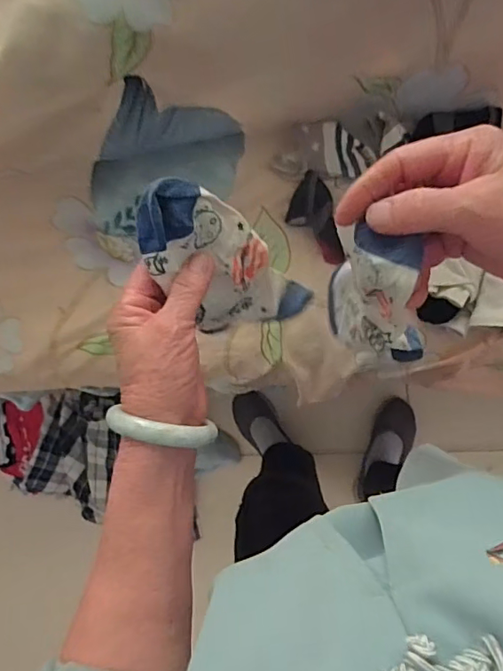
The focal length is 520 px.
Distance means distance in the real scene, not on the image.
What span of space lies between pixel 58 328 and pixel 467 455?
2.878 feet

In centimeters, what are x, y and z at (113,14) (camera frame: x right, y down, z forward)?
(-13.4, -31.1, 50.7)

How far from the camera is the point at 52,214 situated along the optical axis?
71.8cm

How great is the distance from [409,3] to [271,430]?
2.782 ft

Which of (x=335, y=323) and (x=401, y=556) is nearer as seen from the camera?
(x=401, y=556)

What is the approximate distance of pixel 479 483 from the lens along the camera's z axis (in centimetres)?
28.5

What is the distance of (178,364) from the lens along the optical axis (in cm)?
32.0

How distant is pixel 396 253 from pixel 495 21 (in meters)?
0.44

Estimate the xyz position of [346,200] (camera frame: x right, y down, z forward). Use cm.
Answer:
(5.4, -7.7, 29.9)

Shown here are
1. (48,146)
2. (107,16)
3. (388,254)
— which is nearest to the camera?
(388,254)

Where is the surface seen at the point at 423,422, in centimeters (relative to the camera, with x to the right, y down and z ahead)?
(37.8, 19.0, 114.8)

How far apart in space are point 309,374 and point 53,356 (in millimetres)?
359

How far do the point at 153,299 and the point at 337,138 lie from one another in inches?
17.55

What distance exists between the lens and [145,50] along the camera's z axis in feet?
1.75

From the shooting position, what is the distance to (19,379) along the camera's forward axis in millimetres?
798

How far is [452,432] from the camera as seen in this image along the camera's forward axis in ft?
3.70

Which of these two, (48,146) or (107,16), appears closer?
(107,16)

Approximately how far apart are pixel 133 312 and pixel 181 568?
0.16 meters

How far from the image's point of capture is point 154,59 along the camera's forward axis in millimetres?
549

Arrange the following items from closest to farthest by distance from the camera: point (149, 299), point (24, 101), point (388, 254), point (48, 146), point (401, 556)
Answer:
point (401, 556) < point (388, 254) < point (149, 299) < point (24, 101) < point (48, 146)

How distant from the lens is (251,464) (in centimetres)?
123.7

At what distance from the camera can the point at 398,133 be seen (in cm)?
66.2

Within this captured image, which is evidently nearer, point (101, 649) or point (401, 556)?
point (401, 556)
